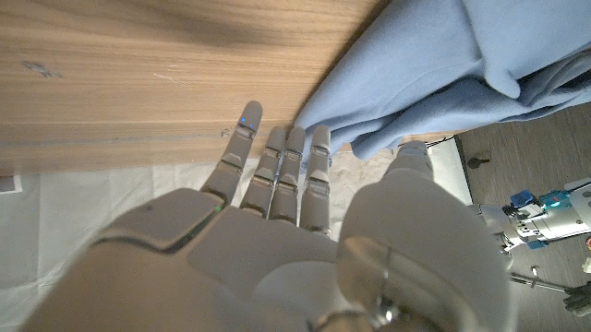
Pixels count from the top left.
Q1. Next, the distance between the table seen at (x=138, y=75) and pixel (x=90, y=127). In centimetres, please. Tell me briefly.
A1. Just about 18.3 centimeters.

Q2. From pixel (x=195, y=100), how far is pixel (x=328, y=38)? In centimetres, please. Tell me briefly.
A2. My estimate is 18.7 centimeters.

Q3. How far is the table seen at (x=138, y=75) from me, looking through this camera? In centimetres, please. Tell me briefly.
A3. Roughly 21.4 centimeters.

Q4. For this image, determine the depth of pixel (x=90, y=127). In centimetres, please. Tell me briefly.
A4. Pixel (x=90, y=127) sits about 31.3 centimeters away.

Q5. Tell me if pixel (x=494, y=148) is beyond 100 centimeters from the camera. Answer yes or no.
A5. Yes

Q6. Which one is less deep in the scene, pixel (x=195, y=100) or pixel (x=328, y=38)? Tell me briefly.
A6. Looks like pixel (x=328, y=38).

